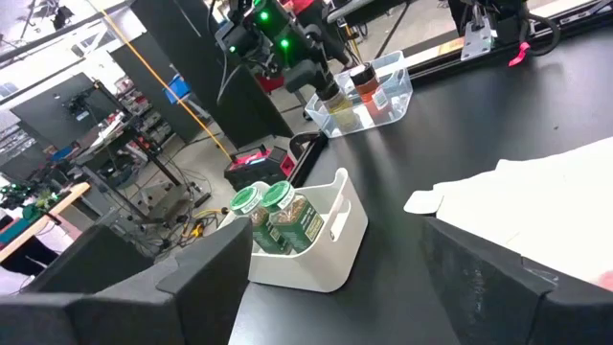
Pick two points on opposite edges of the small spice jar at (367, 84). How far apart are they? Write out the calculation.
Physical size ≈ 10.7 cm
Edge pixels: (358, 66), (384, 118)
Size in the image = √((384 - 358)² + (118 - 66)²) = 58 px
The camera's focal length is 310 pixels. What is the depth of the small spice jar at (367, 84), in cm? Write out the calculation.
Depth = focal length · physical size / size in the image = 310 · 10.7 / 58 = 57.2 cm
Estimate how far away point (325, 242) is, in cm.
33.1
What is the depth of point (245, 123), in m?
3.243
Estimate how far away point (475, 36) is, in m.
0.618
